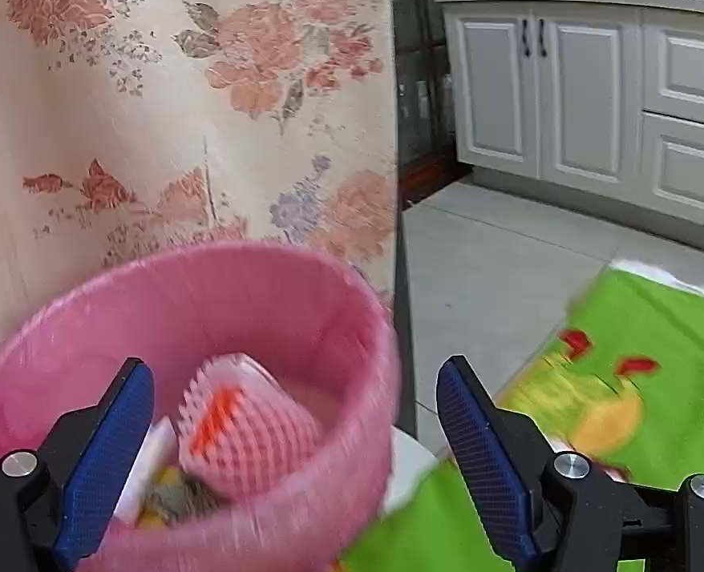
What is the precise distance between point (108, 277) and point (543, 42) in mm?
1565

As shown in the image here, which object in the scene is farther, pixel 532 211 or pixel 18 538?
pixel 532 211

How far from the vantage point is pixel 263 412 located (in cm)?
26.6

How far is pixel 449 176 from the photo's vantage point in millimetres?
2046

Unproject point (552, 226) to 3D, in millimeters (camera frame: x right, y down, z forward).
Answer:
(714, -198, 1649)

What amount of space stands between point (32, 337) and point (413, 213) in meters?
1.68

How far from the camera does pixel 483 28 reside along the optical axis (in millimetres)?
1540

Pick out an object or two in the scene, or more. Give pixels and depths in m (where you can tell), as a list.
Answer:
- pink bag (356, 355)
- orange core (247, 426): 0.258 m
- white wrapper (147, 472)

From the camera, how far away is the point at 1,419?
0.22 m

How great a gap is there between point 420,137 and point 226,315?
184.7 centimetres

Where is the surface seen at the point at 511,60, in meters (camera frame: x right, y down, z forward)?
(0.572, -0.763, 1.528)

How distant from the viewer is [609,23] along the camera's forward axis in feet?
3.94

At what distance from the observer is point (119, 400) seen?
0.300 feet

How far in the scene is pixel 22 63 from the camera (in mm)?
280

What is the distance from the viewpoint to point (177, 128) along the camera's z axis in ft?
1.18

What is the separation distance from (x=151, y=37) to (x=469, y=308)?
1163 millimetres

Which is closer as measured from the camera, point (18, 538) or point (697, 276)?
point (18, 538)

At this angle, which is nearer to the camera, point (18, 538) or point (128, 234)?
point (18, 538)
